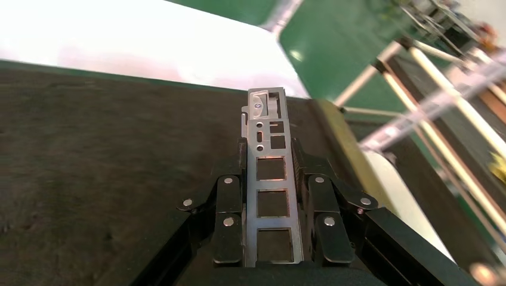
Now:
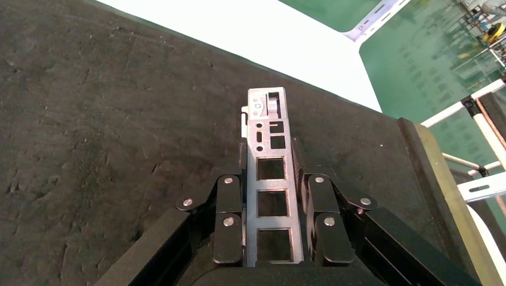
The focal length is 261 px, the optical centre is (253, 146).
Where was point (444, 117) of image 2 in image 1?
[364, 80]
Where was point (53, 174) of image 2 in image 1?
[32, 211]
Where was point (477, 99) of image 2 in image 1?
[384, 61]
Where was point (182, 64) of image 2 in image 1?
[112, 101]
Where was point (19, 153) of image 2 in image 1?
out of view
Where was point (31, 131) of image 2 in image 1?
[4, 184]
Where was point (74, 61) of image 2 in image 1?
[21, 122]
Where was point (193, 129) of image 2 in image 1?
[133, 151]
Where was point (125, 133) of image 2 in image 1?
[79, 167]
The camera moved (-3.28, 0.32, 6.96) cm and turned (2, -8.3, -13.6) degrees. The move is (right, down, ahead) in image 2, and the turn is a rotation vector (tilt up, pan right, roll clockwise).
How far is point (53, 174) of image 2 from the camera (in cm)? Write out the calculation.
In image 1: (32, 211)
Lens distortion: small
With the camera's turn undone = (32, 211) rotated by (-2, 8.3, 13.6) degrees = (80, 169)
Parallax in x = 80 - 53 = 27 px
Pixels from centre = 80 - 253 = -173 px
Depth = (focal length · move right - pixels from centre · move ahead) / parallax = (261 · (-3.28) - (-173) · 6.96) / 27 = (-856.08 - (-1204.08)) / 27 = 348 / 27 = 12.9 cm
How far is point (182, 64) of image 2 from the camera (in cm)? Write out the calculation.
In image 1: (112, 101)
Lens distortion: small
With the camera's turn undone = (112, 101) rotated by (-2, 8.3, 13.6) degrees = (170, 87)
Parallax in y = 87 - 64 = 23 px
Pixels from centre = 87 - 146 = -59 px
Depth = (focal length · move down - pixels from centre · move ahead) / parallax = (261 · 0.32 - (-59) · 6.96) / 23 = (83.52 - (-410.64)) / 23 = 494.16 / 23 = 21.5 cm
